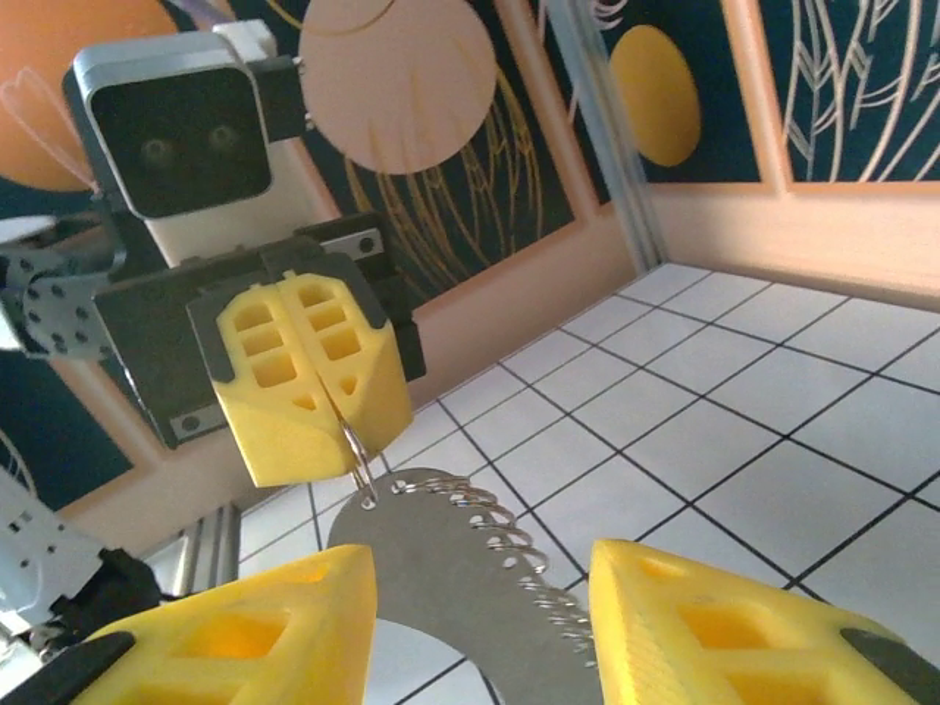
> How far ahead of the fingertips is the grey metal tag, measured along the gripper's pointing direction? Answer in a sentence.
Measured along the approach axis, the fingertips are short of the grey metal tag by 4.4 cm.
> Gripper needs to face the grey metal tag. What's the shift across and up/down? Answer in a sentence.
Aiming the tool tip at the grey metal tag without moving forward requires 0.5 cm left and 5.0 cm down.
